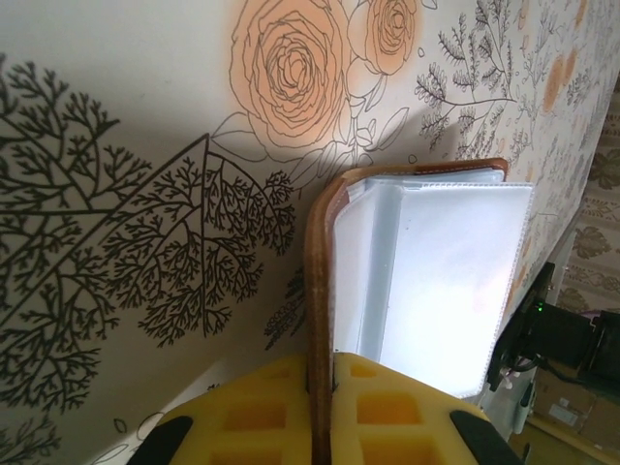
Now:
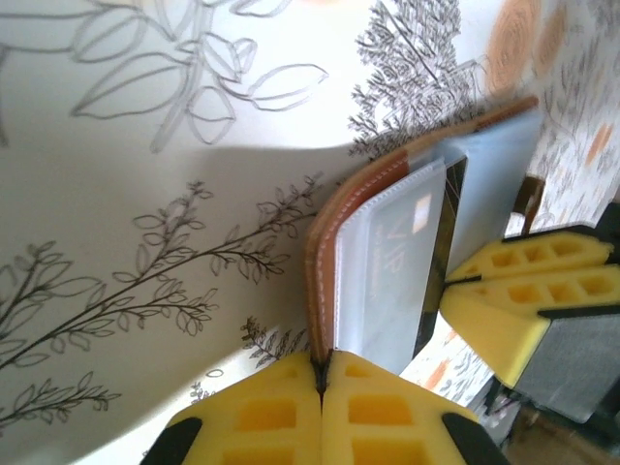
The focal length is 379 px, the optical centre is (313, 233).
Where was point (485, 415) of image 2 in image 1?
[491, 391]
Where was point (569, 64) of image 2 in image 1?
[453, 28]
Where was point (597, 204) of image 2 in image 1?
[583, 133]
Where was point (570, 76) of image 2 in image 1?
[463, 40]
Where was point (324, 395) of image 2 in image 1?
on the gripper
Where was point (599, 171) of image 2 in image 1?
[572, 104]
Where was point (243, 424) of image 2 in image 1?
on the gripper
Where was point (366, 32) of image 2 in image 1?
out of view
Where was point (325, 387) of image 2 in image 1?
on the gripper
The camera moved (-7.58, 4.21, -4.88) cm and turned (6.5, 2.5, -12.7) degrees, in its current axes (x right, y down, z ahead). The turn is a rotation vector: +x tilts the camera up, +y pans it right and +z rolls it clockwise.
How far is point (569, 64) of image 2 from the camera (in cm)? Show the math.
Same point in image 1: (453, 28)
Lens distortion: small
Without the rotation = (453, 28) rotated by (-6.5, -2.5, 12.7) degrees = (463, 114)
Parallax in x = 463 − 569 = -106 px
Pixels from centre = 463 − 313 = 150 px
Depth = (focal length × move right − pixels from centre × move ahead) / parallax = (379 × (-7.58) − 150 × (-4.88)) / (-106) = (-2872.82 − (-732)) / (-106) = -2140.82 / (-106) = 20.2 cm
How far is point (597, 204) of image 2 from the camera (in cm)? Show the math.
Same point in image 1: (583, 133)
Lens distortion: small
Without the rotation = (583, 133) rotated by (-6.5, -2.5, 12.7) degrees = (565, 237)
Parallax in y = 237 − 204 = 33 px
Pixels from centre = 237 − 233 = 4 px
Depth = (focal length × move down − pixels from centre × move ahead) / parallax = (379 × 4.21 − 4 × (-4.88)) / 33 = (1595.59 − (-19.52)) / 33 = 1615.11 / 33 = 48.9 cm
